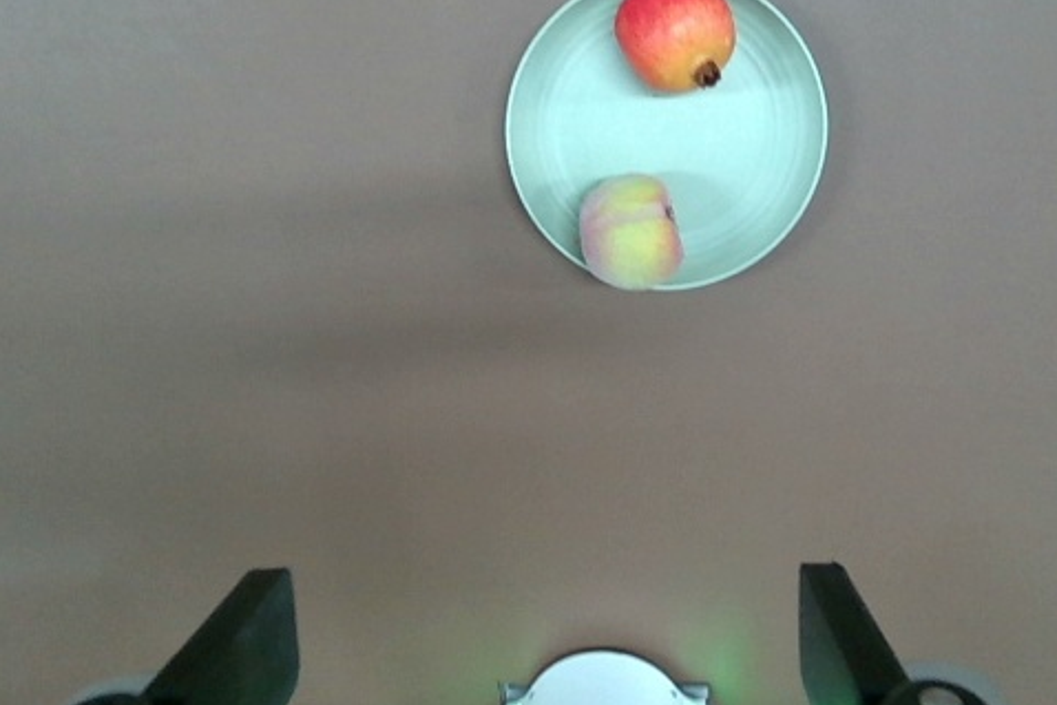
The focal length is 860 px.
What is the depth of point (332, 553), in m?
0.73
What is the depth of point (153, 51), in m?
0.62
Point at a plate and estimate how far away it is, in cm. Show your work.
Pixel: (735, 149)
Opposite edges: (515, 82), (821, 169)
Span in the image = sqrt((821 - 515)^2 + (169 - 82)^2) = 318 px
Real span: about 22.3 cm
Distance = focal length * real span / span in the image = 860 * 22.3 / 318 = 60.3 cm
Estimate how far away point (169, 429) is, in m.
0.71
